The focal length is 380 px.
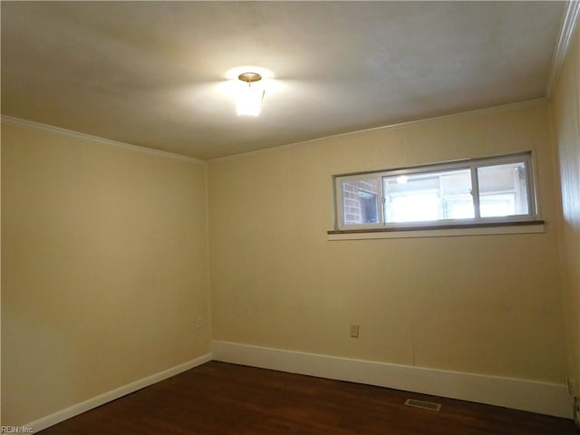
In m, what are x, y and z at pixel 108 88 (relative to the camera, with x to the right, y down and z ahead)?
(-1.13, -0.80, 2.36)

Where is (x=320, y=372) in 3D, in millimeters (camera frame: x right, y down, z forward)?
(294, 1499, 3674)

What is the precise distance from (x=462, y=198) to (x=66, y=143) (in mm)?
3321

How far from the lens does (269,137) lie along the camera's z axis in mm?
3631

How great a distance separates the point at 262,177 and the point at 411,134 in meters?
1.62

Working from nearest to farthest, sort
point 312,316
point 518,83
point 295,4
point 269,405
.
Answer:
point 295,4 → point 518,83 → point 269,405 → point 312,316

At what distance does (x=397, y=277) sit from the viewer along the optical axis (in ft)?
11.0

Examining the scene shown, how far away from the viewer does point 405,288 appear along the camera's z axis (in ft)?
10.8

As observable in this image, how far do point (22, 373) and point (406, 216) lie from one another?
3242 millimetres

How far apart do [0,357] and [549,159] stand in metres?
4.15

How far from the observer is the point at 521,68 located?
2268 mm

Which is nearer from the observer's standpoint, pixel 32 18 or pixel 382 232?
pixel 32 18

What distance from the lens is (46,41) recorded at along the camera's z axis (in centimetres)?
179

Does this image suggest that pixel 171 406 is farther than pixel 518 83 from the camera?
Yes

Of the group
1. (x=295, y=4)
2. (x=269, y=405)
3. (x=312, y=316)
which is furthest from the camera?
(x=312, y=316)

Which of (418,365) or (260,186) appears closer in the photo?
(418,365)

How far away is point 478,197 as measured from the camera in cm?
309

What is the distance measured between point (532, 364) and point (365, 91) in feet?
7.69

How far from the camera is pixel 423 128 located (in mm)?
3250

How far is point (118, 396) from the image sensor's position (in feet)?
11.0

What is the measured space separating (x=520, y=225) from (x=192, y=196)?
127 inches

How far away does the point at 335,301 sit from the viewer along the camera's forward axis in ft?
11.9

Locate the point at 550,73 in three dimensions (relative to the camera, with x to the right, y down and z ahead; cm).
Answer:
(160, -88, 233)
